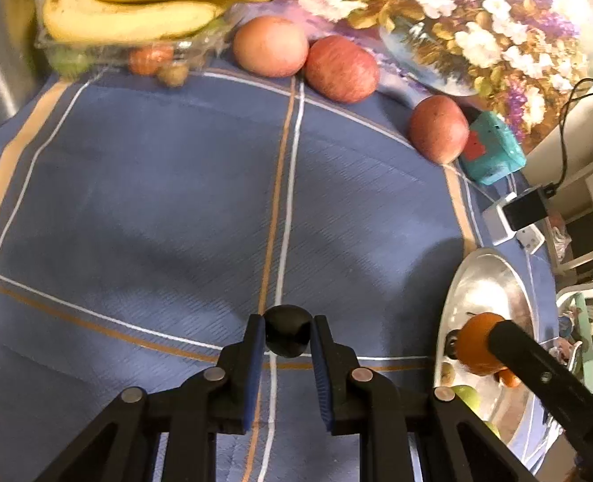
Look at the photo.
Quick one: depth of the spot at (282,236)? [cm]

17.8 centimetres

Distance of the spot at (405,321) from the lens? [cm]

19.3 centimetres

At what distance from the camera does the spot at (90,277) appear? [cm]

12.3 centimetres

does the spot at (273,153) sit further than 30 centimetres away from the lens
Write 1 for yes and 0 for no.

0

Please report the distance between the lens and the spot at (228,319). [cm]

14.8 centimetres

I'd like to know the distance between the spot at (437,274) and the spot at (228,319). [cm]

18.2 centimetres

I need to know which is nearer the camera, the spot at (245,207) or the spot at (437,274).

the spot at (245,207)

